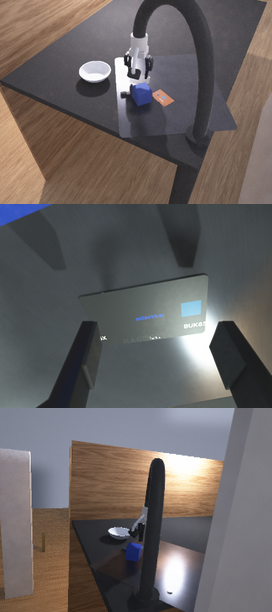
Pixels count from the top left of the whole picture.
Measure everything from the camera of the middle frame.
[request] What's the distance from my viewpoint to the point at (38, 364)? Roughly is fine.
[reply] The camera is 17 centimeters from the point at (38, 364).
[request] Depth to the card near (149, 311), please. Roughly is fine.
[reply] The card near (149, 311) sits about 12 centimeters away.
[request] Please give distance of the card near (149, 311) from the point at (176, 205). Roughly is fine.
[reply] My estimate is 7 centimeters.
[request] Compute the depth of the point at (98, 213) in camera coordinates. Roughly is fine.
[reply] Maybe 8 centimeters.
